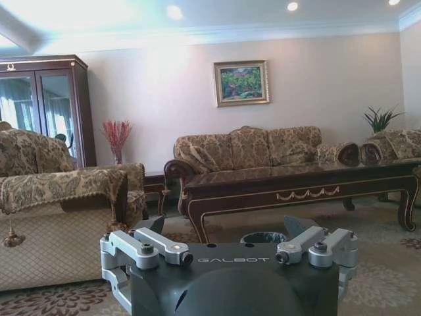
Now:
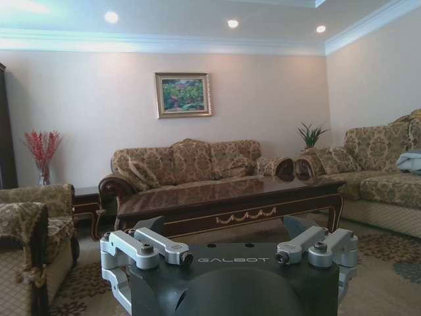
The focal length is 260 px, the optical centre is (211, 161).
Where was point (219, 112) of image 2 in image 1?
[277, 99]
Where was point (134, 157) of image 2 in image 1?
[195, 143]
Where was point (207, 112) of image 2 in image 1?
[265, 99]
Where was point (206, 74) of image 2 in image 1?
[264, 61]
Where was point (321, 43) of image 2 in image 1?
[395, 18]
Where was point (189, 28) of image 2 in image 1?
[247, 16]
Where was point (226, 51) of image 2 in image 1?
[285, 36]
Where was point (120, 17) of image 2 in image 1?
[182, 12]
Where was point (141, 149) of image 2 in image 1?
[201, 136]
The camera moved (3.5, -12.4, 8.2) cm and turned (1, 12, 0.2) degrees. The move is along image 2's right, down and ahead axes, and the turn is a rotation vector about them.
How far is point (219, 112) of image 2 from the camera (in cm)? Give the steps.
Match in image 1: (277, 99)
Lens distortion: small
Corrected for the turn = (277, 99) rotated by (-1, -12, -0.2) degrees = (221, 105)
Parallax in y = 105 - 112 = -7 px, too small to triangulate
Estimated depth: about 389.2 cm
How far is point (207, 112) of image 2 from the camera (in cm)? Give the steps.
Match in image 1: (265, 99)
Lens distortion: small
Corrected for the turn = (265, 99) rotated by (-1, -12, -0.2) degrees = (209, 105)
Parallax in y = 105 - 112 = -7 px, too small to triangulate
Estimated depth: about 382.7 cm
